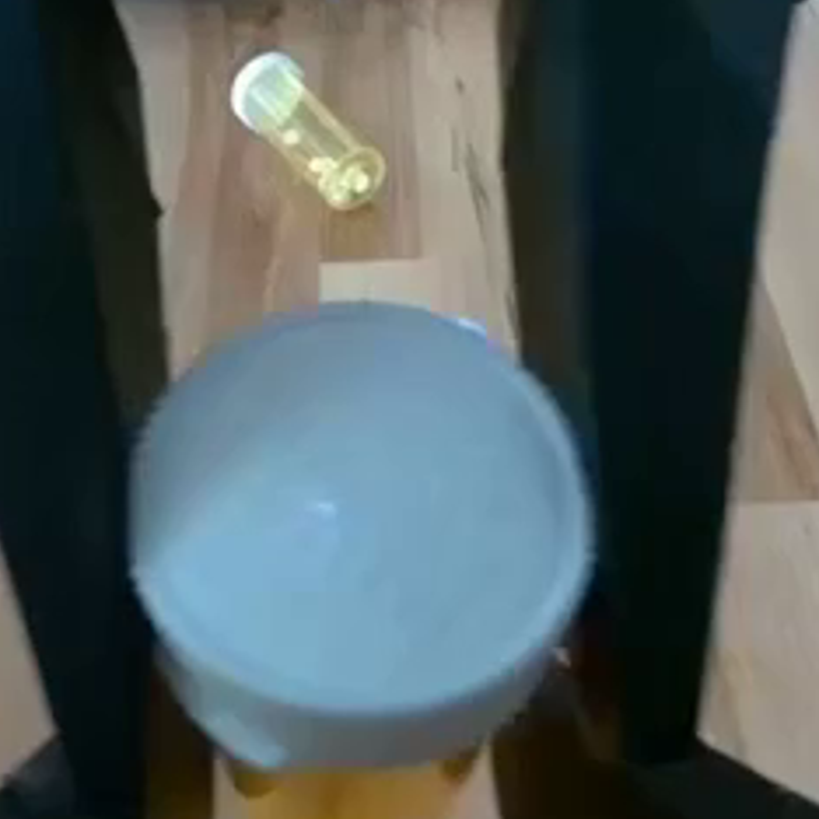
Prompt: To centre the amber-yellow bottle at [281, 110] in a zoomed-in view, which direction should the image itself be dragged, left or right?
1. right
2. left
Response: 1

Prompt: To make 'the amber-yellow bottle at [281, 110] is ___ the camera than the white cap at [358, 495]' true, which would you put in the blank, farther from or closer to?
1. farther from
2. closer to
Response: 1

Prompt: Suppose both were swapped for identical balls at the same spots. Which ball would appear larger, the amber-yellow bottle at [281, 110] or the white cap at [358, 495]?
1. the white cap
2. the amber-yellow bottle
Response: 1

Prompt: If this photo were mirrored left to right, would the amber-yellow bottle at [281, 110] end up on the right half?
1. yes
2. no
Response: 1

